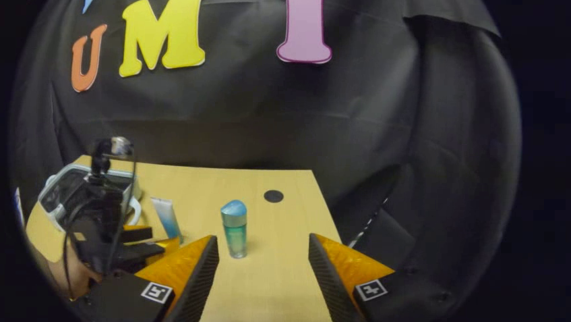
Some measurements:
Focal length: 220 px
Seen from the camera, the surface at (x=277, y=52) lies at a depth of 58.1 centimeters.
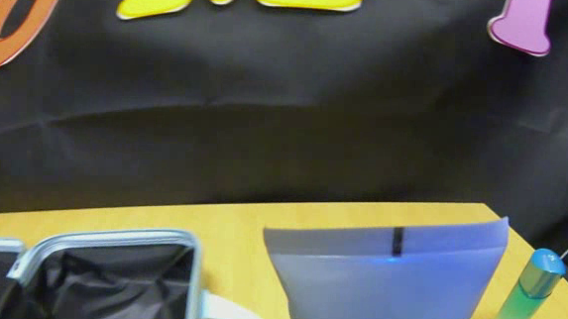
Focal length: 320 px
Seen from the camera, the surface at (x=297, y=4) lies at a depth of 37.2 centimeters.
